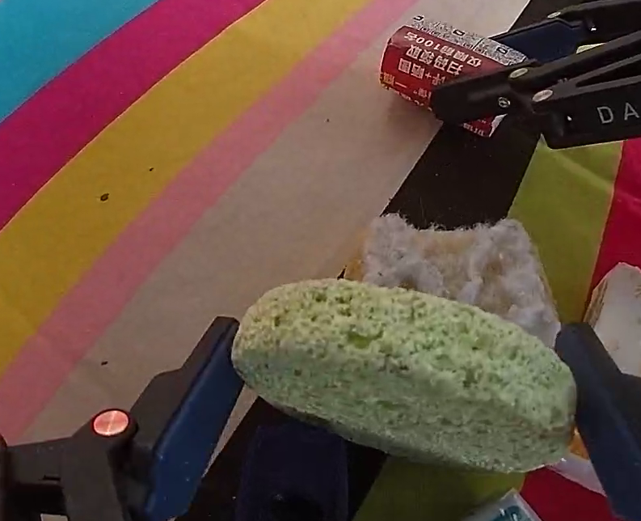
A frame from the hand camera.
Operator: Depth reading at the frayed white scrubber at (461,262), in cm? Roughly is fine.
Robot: 14 cm
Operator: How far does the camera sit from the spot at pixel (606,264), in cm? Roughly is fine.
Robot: 18 cm
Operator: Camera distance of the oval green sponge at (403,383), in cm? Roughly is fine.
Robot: 8 cm
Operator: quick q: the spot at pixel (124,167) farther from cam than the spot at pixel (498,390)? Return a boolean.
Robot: true
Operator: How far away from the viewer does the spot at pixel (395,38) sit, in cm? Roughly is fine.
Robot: 20 cm
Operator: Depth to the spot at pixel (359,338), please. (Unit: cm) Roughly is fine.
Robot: 8 cm
